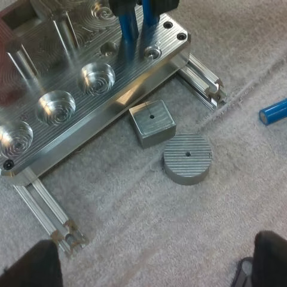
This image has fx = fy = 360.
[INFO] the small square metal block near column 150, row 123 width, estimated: 42 mm
